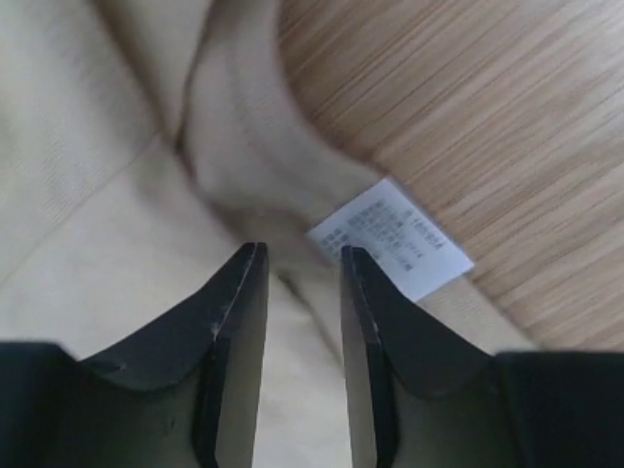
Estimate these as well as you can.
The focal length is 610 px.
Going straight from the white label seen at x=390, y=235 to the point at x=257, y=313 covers 42 mm.
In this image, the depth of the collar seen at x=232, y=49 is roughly 138 mm.
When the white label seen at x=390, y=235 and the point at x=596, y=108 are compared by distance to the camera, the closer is the point at x=596, y=108.
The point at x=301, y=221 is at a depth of 153 mm.
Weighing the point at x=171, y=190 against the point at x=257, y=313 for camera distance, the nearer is the point at x=257, y=313.
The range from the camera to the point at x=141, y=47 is 142 mm.
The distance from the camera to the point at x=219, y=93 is 142 mm.
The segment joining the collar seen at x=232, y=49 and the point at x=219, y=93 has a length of 11 mm.
